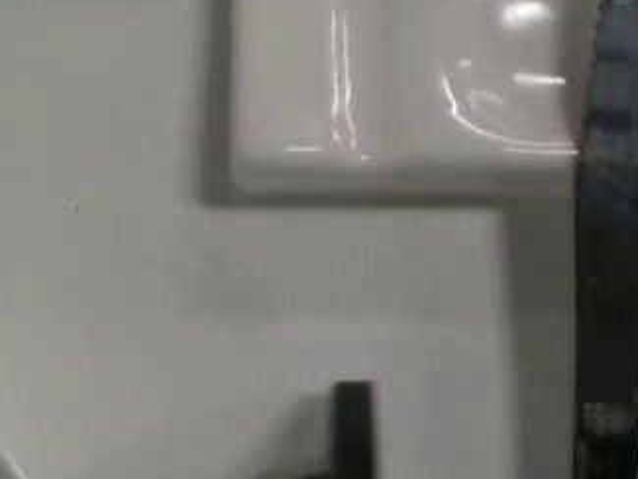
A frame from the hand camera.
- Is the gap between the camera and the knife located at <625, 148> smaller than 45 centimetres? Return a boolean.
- true
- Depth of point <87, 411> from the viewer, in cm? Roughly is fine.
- 19 centimetres
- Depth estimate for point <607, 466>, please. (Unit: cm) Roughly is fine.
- 19 centimetres
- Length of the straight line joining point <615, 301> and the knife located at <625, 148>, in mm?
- 25 millimetres
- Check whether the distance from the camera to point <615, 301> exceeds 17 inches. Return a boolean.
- false
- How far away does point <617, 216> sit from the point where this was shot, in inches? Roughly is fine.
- 7 inches
